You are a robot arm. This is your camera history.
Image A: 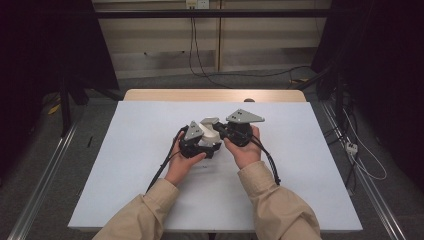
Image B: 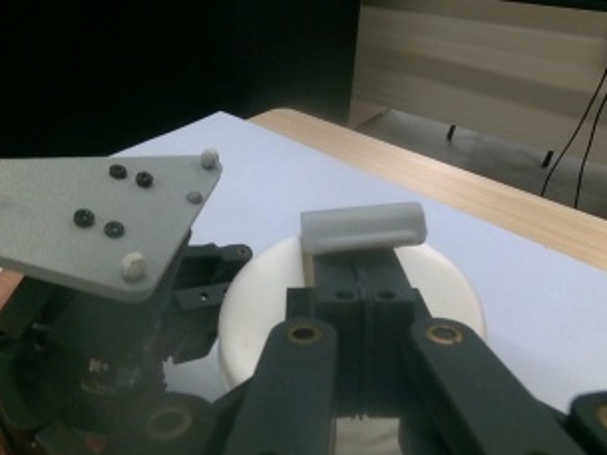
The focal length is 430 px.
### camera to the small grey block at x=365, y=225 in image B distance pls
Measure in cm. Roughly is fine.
10 cm.

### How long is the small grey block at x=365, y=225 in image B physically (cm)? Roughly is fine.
3 cm.

